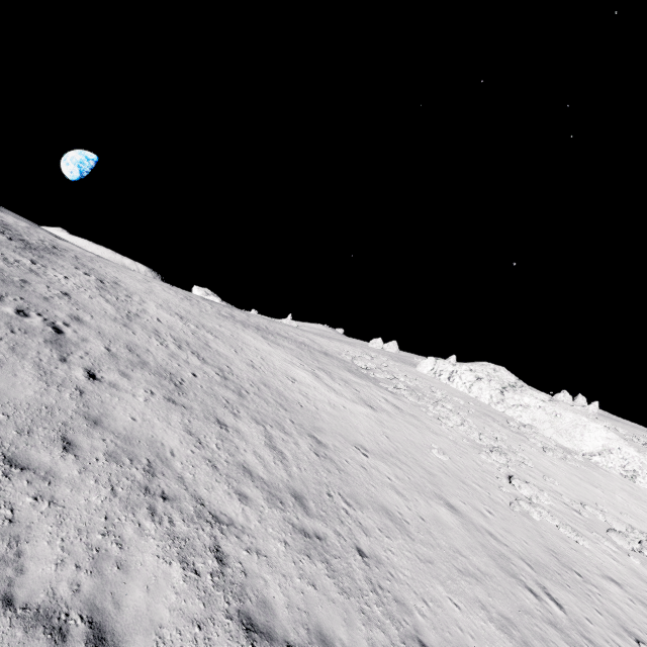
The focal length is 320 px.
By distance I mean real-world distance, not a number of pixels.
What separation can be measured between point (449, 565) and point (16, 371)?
543 inches

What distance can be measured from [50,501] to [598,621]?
57.9 ft

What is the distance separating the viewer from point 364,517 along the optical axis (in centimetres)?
1059

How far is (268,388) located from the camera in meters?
16.9

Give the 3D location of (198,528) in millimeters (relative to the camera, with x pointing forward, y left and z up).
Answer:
(6926, 2673, -4383)

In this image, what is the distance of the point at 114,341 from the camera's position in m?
13.0

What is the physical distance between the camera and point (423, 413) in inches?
991

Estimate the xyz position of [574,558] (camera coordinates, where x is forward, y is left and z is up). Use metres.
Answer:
(14.95, -11.61, -10.86)

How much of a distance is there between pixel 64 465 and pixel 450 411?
26299 millimetres

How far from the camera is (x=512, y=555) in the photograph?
12.9 meters

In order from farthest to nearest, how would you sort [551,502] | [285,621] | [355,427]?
1. [551,502]
2. [355,427]
3. [285,621]

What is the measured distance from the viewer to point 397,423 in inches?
827

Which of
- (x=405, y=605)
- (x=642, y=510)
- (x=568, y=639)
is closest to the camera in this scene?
(x=405, y=605)

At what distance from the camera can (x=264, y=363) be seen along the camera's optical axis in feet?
68.3

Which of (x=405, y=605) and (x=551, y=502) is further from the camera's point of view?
(x=551, y=502)

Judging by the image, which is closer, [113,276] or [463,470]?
[463,470]

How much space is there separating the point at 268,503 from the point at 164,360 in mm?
8024

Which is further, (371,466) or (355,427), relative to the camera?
(355,427)

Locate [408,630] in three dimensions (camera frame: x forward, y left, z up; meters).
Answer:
(7.47, -1.97, -7.08)

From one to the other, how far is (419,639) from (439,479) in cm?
944

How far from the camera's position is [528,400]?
3409 centimetres

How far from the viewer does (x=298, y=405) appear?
16625mm

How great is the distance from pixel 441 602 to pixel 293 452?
20.0ft
